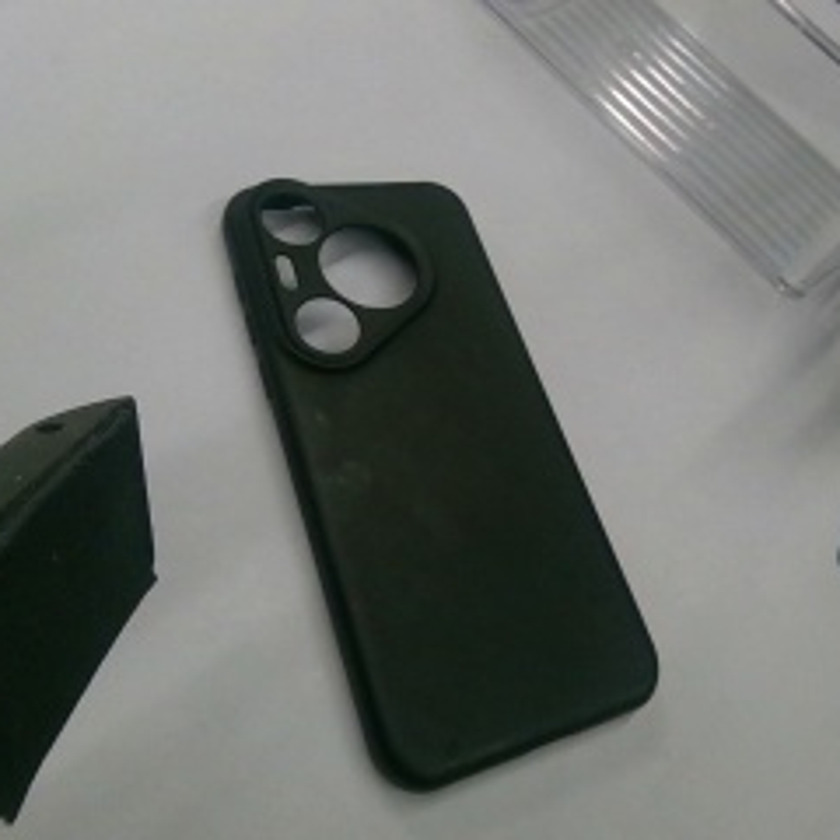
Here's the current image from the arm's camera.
### What's the depth of the case located at [446, 474] in this frame? Measure in inches. Leave out the unit.
7.7

### The length of the case located at [446, 474] is what? Measure in inches. Leave out the unit.
6.3

